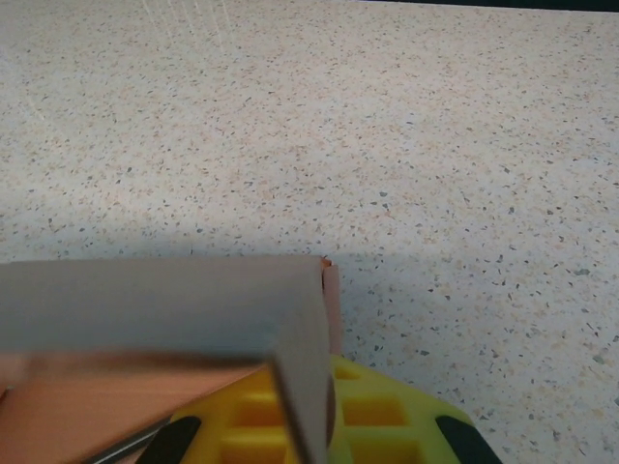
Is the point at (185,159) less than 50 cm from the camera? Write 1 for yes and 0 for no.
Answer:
1
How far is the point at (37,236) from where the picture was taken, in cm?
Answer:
22.8 cm
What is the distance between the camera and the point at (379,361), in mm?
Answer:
169 mm
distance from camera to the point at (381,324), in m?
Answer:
0.179 m
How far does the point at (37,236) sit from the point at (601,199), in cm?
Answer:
33.2 cm
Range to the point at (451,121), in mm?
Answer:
261 mm
